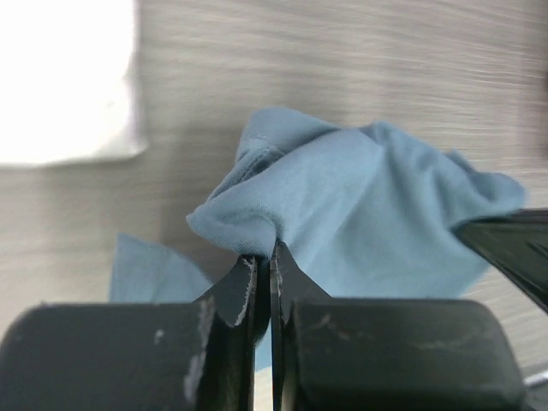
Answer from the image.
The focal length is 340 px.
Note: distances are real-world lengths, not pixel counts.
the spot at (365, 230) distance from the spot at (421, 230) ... 3.4 cm
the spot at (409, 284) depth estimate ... 21.8 cm
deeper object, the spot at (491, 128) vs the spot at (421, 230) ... the spot at (491, 128)
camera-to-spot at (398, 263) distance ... 21.5 cm
